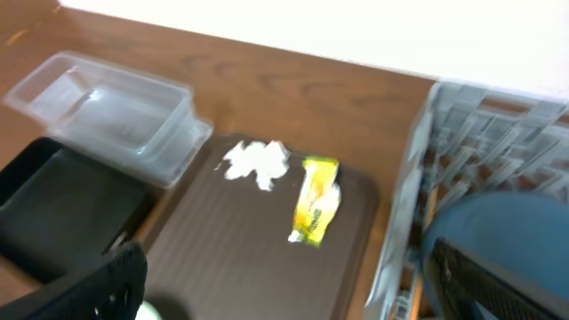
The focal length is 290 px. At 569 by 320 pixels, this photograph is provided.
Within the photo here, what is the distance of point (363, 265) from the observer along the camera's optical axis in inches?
15.21

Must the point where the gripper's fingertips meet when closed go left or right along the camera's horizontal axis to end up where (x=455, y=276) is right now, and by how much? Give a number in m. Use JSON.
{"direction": "right", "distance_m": 0.046}

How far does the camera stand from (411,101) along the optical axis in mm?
526

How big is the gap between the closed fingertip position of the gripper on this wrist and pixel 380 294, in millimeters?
267

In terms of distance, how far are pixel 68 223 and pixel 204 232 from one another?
0.750ft

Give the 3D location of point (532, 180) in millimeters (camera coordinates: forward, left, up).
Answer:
(411, -360, -32)

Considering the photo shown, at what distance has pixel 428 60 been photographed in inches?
20.49

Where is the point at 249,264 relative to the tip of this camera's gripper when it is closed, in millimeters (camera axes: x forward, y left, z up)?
(305, 45, -112)

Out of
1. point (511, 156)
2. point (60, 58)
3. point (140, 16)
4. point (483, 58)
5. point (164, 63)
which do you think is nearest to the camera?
point (511, 156)

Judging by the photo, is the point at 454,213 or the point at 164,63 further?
the point at 164,63

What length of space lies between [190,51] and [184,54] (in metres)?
0.017

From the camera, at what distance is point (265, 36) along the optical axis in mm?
631

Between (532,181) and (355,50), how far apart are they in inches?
14.29

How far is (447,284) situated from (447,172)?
15.96 inches

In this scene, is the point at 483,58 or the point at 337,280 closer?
the point at 337,280

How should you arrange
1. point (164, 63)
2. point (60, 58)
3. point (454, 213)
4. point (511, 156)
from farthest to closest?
point (164, 63), point (60, 58), point (511, 156), point (454, 213)

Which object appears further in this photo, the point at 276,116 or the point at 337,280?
the point at 276,116

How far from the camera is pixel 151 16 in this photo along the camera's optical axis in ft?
2.373

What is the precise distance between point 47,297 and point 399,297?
1.220 ft

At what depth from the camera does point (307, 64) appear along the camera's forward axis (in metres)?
0.603

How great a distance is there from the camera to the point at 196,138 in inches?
20.06

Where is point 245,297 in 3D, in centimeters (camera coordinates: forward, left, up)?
(37.8, 4.7, -18.2)

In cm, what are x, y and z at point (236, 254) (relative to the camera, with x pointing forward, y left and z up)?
(40.8, 6.4, -13.6)

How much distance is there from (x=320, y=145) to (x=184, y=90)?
0.238 metres

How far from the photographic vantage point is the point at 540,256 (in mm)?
272

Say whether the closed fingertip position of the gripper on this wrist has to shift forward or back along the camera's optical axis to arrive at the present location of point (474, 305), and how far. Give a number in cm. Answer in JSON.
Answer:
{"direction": "back", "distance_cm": 2.7}

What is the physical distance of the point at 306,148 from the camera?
1.626 feet
